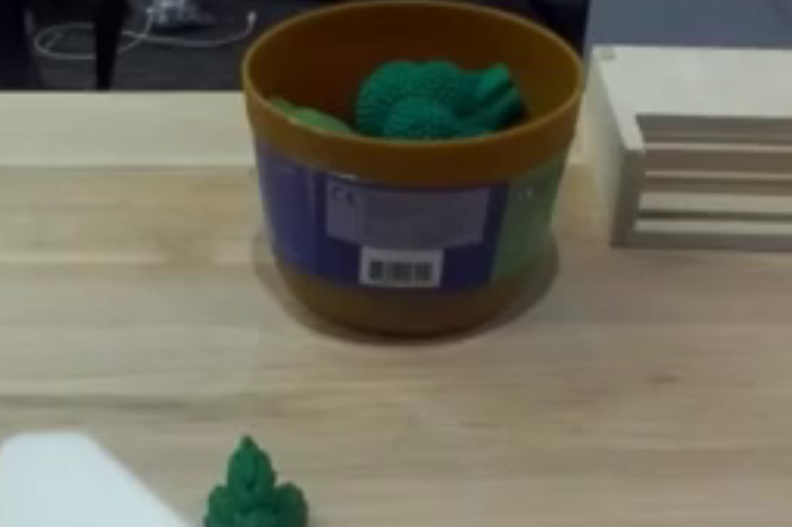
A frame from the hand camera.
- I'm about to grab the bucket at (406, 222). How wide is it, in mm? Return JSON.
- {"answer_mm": 118}
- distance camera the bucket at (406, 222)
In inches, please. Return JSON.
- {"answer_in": 17}
